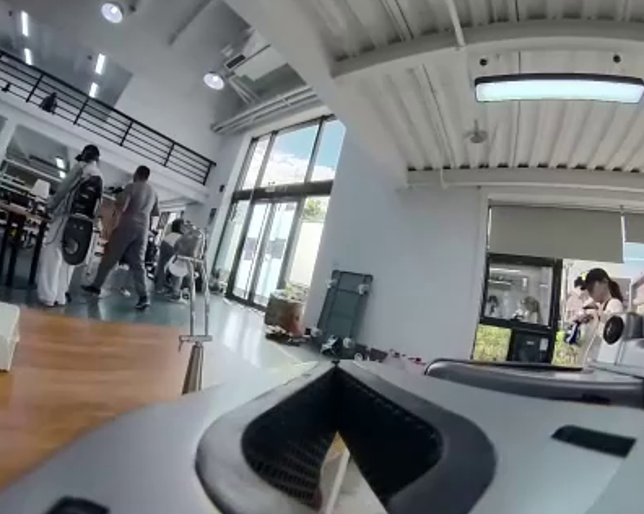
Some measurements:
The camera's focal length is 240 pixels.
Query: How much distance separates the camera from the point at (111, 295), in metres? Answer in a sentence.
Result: In this image, the depth of the point at (111, 295) is roughly 3.01 metres.
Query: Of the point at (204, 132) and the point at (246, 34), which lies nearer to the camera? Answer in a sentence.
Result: Looking at the point at (204, 132) and the point at (246, 34), the camera sits closer to the point at (246, 34).
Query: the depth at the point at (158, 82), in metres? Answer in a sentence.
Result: From the lens, the point at (158, 82) is about 5.00 metres away.
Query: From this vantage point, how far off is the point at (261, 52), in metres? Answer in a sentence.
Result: Along the camera's viewing axis, the point at (261, 52) is 4.10 metres out.
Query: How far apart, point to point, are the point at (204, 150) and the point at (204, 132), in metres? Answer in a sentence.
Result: The segment joining the point at (204, 150) and the point at (204, 132) has a length of 0.54 metres.
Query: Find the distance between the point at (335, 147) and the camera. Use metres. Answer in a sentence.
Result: The camera is separated from the point at (335, 147) by 4.77 metres.
